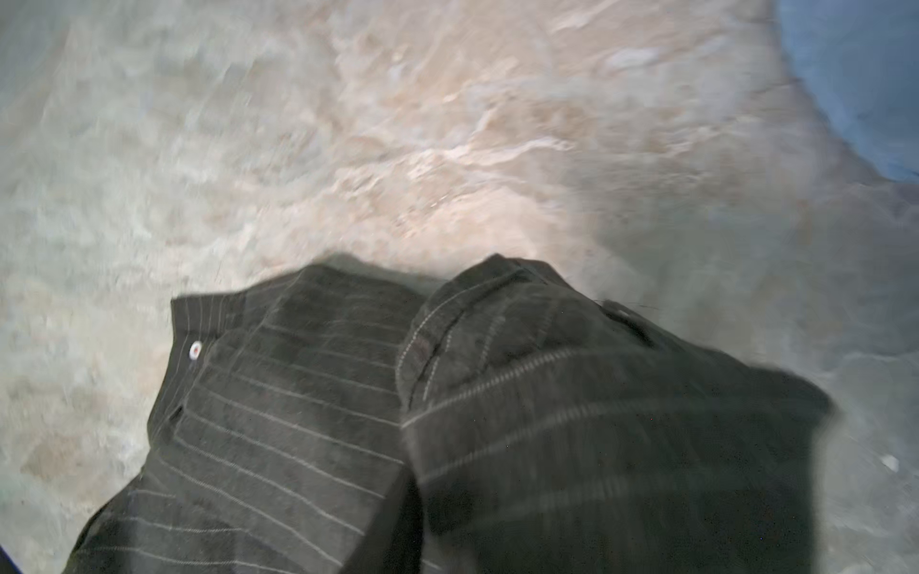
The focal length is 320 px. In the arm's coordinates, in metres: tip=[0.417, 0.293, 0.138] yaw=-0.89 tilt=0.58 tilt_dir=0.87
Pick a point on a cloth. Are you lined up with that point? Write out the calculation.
Cloth: pixel (340, 357)
Going straight down, the gripper lands at: (488, 379)
Offset right in the image: about -0.080 m
Offset up in the image: about 0.020 m
Image right, in the arm's axes = (cos(yaw), sin(yaw)) = (cos(-0.89), sin(-0.89)) = (0.629, -0.777)
Image up, in the arm's axes = (-sin(yaw), cos(yaw)) = (0.777, 0.629)
Move = offset right * image right + offset up * image up = -0.080 * (0.629, -0.777) + 0.020 * (0.777, 0.629) = (-0.035, 0.075) m
New position = tip + move = (0.417, 0.293) + (-0.035, 0.075) = (0.382, 0.368) m
Length of the move = sqrt((-0.035)^2 + 0.075^2) = 0.083 m
Lined up (within 0.02 m)? 0.083 >= 0.02, so no
